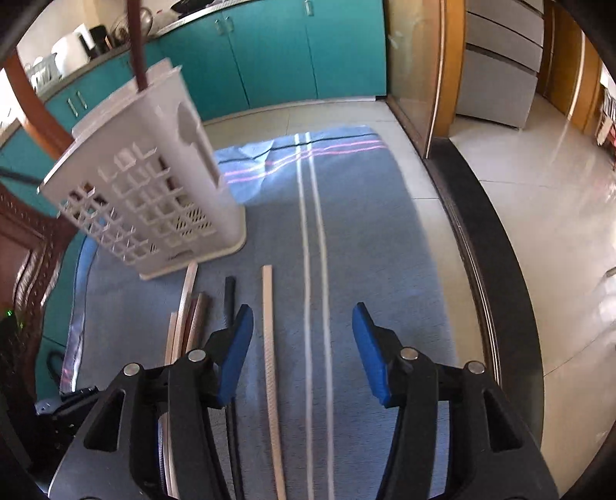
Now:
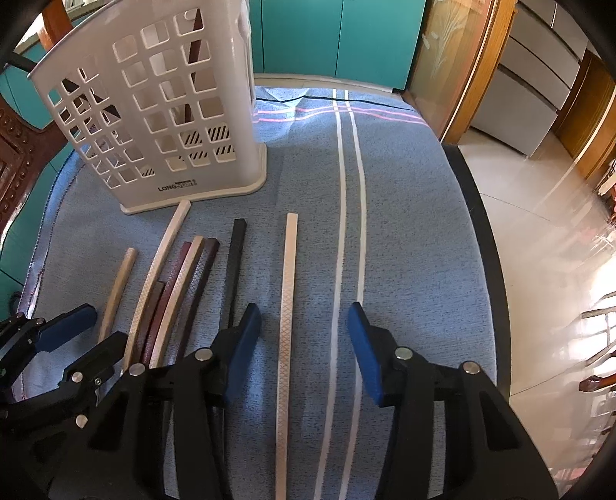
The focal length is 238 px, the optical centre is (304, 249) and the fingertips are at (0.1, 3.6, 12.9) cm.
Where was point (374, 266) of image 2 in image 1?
[336, 297]
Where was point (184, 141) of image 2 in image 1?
[174, 225]
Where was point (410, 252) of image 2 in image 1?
[367, 279]
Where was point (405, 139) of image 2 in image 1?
[360, 170]
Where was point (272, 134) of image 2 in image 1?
[248, 193]
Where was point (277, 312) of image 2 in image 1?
[262, 344]
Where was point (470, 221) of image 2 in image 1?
[430, 235]
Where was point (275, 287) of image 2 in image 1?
[259, 326]
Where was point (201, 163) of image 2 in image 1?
[192, 237]
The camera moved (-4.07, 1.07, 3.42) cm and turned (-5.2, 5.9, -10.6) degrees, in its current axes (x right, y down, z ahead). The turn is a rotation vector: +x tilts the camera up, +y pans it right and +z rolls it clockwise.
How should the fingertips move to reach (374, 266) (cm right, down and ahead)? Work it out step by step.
In image 1: (336, 297)
Lens distortion: small
With the camera's turn undone = (336, 297) rotated by (5.2, -5.9, 10.6) degrees = (304, 277)
Shift in x = 304 - 374 = -70 px
Pixels from centre = 304 - 304 = 0 px
Depth = (focal length * move right - pixels from centre * move ahead) / shift = (238 * (-4.07) - 0 * 3.42) / (-70) = (-968.66 - 0) / (-70) = -968.66 / (-70) = 13.8 cm
Right of the camera = (x - centre x) * depth / focal length = (374 - 304) * 13.8 / 238 = 4.1 cm
Down from the camera = (y - centre y) * depth / focal length = (266 - 249) * 13.8 / 238 = 1.0 cm
Offset = (right, down, depth) - fingertips = (4.1, 1.0, 13.8) - (0.1, 3.6, 12.9) = (4.0, -2.6, 0.9) cm
Would closing now pinch that exact spot? no
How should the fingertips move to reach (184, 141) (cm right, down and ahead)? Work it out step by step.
In image 1: (174, 225)
Lens distortion: large, but it mostly cancels out here
With the camera's turn undone = (174, 225) rotated by (5.2, -5.9, 10.6) degrees = (147, 173)
Shift in x = 147 - 184 = -37 px
Pixels from centre = 147 - 304 = -157 px
Depth = (focal length * move right - pixels from centre * move ahead) / shift = (238 * (-4.07) - (-157) * 3.42) / (-37) = (-968.66 - (-536.94)) / (-37) = -431.72 / (-37) = 11.7 cm
Right of the camera ≈ -7.1 cm
Down from the camera ≈ -6.4 cm
Offset = (right, down, depth) - fingertips = (-7.1, -6.4, 11.7) - (0.1, 3.6, 12.9) = (-7.2, -10.0, -1.2) cm
Would closing now pinch that exact spot? no
